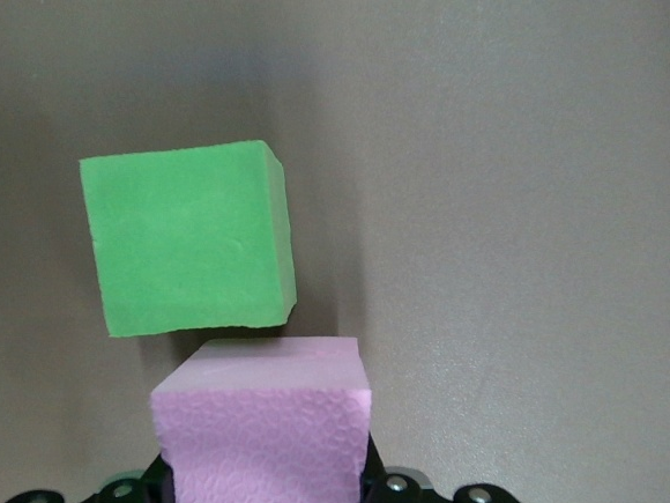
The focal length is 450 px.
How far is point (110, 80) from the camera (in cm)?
20.3
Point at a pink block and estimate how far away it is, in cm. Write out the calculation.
Position in the image: (262, 419)
Opposite edges: (162, 446), (365, 446)
Span in the image = 365 - 162 = 203 px
Physical span ≈ 5.4 cm
Depth = focal length × physical span / span in the image = 450 × 5.4 / 203 = 12.0 cm
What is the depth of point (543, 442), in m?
0.200
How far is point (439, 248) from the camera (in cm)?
19.7
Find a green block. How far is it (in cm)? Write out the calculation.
Position in the image: (191, 226)
Opposite edges: (180, 150), (198, 328)
Span in the image = √((198 - 180)² + (328 - 150)²) = 179 px
Physical span ≈ 5.7 cm
Depth = focal length × physical span / span in the image = 450 × 5.7 / 179 = 14.3 cm
